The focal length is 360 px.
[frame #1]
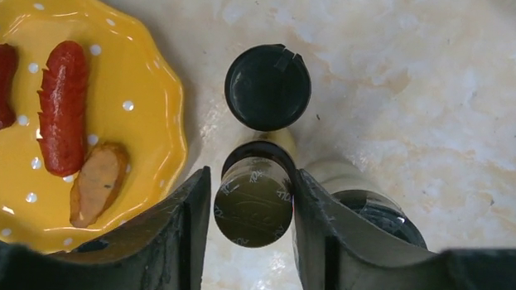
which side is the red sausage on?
left

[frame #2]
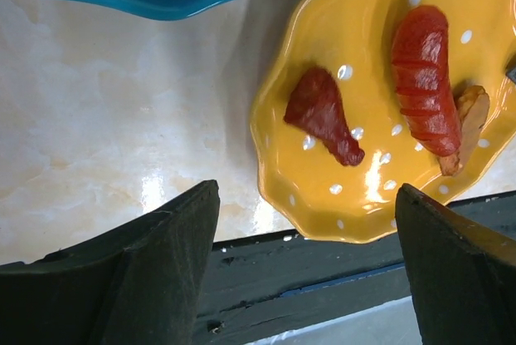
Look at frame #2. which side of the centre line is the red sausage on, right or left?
right

